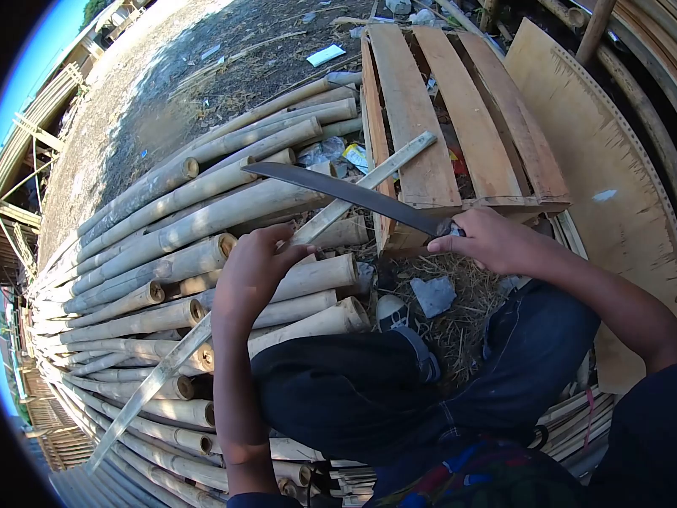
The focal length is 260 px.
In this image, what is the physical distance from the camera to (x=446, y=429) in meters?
0.37

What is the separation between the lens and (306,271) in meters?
0.58

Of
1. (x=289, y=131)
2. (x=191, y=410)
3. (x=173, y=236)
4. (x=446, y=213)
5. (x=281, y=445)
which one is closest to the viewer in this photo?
(x=446, y=213)

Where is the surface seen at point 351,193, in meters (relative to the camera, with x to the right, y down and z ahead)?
(0.016, -0.076, 0.323)

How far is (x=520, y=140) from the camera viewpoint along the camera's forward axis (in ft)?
1.20

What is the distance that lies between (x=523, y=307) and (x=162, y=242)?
899 mm

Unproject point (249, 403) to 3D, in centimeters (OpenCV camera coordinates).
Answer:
(-11.1, 17.4, 25.8)

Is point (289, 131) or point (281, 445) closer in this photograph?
point (281, 445)

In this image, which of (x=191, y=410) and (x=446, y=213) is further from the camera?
(x=191, y=410)

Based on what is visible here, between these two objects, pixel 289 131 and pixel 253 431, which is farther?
pixel 289 131

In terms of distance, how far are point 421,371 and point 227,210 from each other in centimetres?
59.1

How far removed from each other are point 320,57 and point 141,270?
4.065 ft

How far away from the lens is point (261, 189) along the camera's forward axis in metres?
0.57

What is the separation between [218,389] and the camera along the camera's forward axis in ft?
0.84

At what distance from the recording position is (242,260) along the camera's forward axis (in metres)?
0.25

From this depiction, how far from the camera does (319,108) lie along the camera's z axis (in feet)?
2.66

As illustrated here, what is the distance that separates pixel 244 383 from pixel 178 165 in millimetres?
941

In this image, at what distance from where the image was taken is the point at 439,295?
63.9 centimetres

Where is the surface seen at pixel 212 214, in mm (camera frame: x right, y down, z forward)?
(-327, -99, 610)

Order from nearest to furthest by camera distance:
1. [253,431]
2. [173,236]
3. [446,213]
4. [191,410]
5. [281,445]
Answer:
[253,431], [446,213], [281,445], [191,410], [173,236]

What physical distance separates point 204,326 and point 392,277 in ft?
1.88

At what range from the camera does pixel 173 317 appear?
1.897 ft

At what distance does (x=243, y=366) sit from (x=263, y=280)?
0.10 metres
